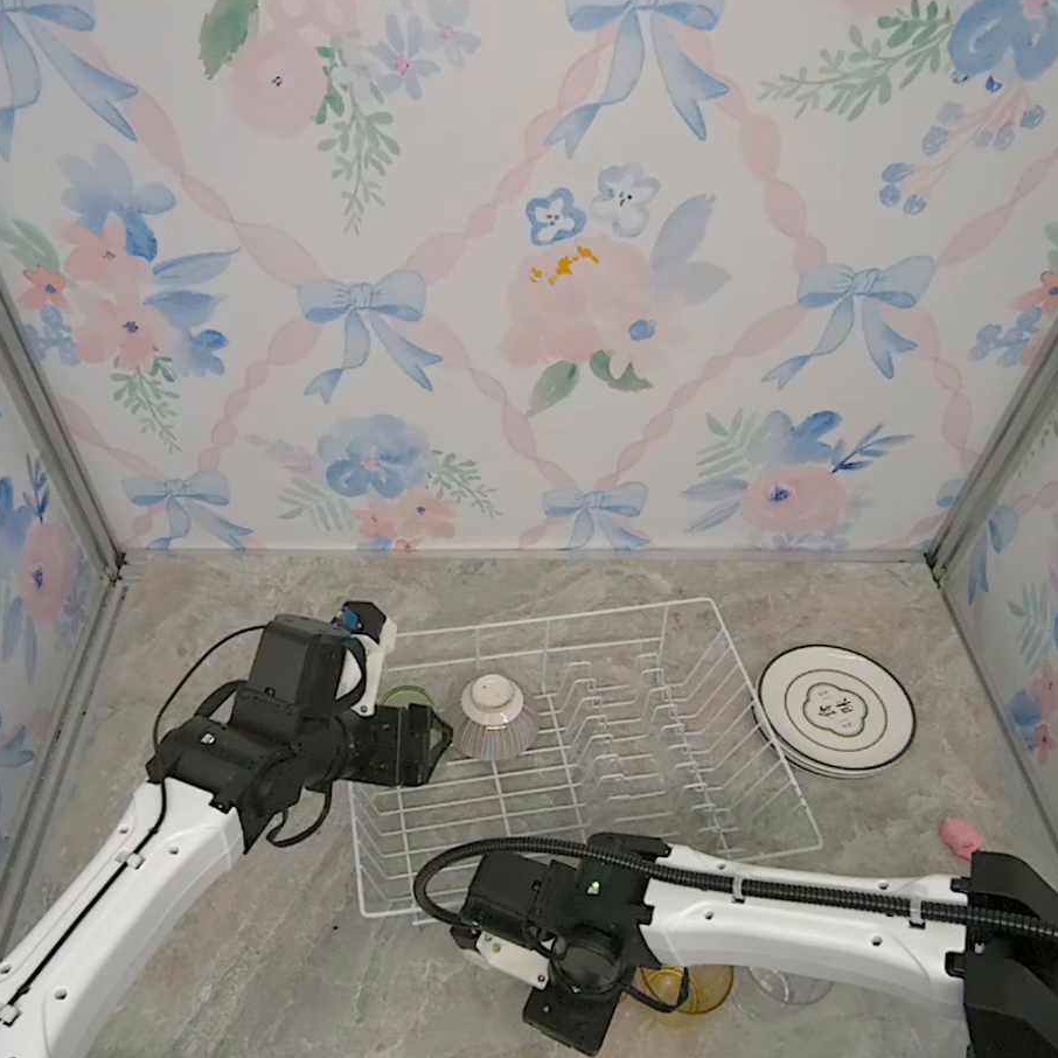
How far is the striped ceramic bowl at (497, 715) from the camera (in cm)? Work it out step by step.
Actual span ≈ 10.4 cm
Endpoints: (497, 669), (497, 761)
Span in the image = 761 − 669 = 92 px
Focal length ≈ 870 px
Distance = focal length × actual span / span in the image = 870 × 10.4 / 92 = 98.3 cm
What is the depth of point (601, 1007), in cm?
69.4
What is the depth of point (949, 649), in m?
1.133
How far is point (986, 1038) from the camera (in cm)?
43.7
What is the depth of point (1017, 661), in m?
1.098
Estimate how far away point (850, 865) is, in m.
0.940
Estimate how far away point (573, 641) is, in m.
1.134
